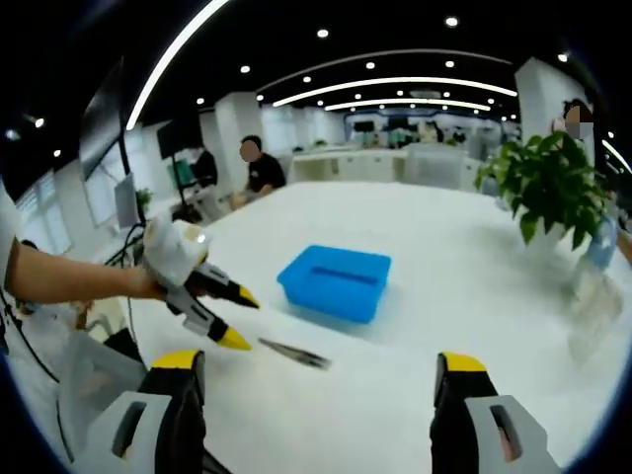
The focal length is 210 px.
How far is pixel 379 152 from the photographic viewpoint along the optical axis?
243.7cm

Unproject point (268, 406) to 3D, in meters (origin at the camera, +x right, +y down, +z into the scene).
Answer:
(-0.063, 0.192, 0.201)

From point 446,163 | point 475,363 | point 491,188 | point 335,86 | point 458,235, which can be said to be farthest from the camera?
point 335,86

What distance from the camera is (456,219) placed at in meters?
0.562

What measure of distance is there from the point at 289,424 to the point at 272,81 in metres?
4.344

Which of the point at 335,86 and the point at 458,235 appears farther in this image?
the point at 335,86

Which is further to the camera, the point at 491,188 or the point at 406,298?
the point at 491,188

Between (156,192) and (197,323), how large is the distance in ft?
13.644

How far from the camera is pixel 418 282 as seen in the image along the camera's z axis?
0.358 meters

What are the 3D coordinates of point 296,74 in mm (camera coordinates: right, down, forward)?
(-397, -3125, 2703)

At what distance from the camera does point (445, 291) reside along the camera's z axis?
324mm

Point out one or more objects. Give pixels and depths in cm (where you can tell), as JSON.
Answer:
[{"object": "blue container", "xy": [336, 281], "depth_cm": 39.6}, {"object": "desk", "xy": [296, 212], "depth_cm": 77.2}, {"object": "potted plant", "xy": [548, 189]}]

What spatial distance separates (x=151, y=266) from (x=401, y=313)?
348 millimetres

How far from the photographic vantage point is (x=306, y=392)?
0.709 ft

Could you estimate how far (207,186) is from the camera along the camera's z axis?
2.124 m

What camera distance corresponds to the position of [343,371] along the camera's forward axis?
23.7 cm

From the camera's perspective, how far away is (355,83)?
10.889 ft

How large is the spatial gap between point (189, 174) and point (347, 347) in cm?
181.1
